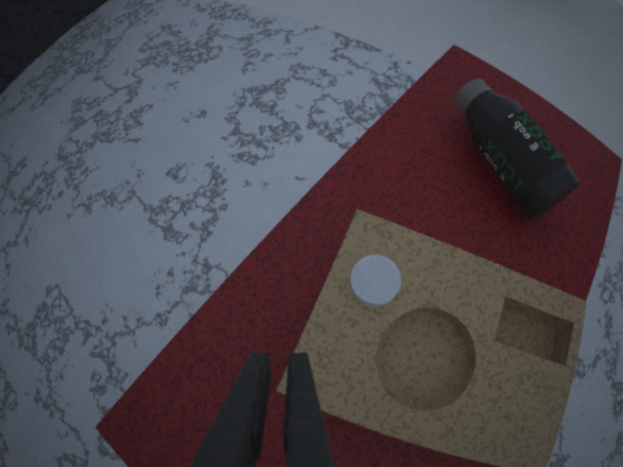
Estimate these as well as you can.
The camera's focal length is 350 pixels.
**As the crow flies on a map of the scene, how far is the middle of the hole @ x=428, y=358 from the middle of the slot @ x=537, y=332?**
Approx. 6.5 centimetres

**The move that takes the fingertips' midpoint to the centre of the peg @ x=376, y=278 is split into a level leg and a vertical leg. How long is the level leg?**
Approx. 5.7 centimetres

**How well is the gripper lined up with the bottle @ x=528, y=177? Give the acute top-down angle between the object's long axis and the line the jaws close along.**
Approx. 67 degrees

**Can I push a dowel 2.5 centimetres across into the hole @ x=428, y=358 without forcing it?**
Yes

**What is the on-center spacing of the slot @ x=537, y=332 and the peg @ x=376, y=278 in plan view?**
Approx. 9.4 centimetres

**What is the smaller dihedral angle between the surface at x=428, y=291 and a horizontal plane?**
Approx. 0 degrees

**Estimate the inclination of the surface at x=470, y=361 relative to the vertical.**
Approx. 3 degrees

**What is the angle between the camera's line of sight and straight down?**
Approx. 23 degrees

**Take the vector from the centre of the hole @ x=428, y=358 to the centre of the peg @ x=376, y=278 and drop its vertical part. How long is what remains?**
Approx. 4.6 centimetres

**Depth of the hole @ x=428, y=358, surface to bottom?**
Approx. 1.3 centimetres

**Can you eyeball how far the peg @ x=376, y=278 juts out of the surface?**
Approx. 0.7 centimetres

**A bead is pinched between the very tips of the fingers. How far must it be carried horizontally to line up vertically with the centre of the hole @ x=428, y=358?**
Approx. 6.4 centimetres

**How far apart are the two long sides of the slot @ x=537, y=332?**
Approx. 2.5 centimetres

